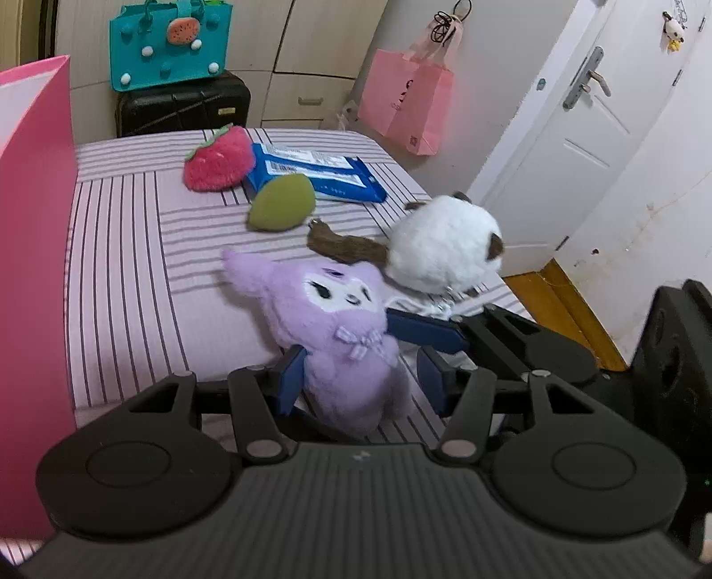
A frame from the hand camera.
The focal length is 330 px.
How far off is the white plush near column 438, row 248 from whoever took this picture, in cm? Estimated at 21.5 centimeters.
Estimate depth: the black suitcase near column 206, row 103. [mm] About 673 millimeters.
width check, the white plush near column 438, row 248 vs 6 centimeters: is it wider Yes.
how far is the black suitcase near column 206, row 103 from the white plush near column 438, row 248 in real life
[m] 0.743 meters or so.
